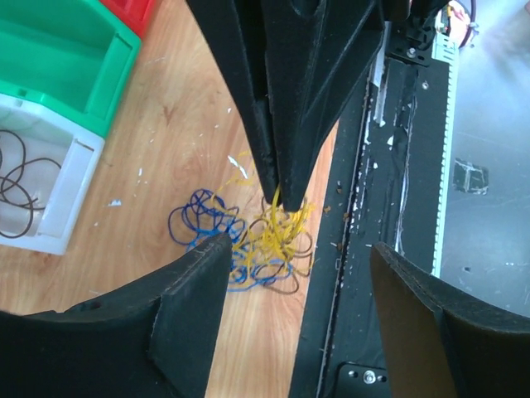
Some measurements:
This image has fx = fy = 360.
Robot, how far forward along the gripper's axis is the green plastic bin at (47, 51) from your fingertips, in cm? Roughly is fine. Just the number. 29
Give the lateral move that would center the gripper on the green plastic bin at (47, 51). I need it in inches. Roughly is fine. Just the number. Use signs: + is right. -11
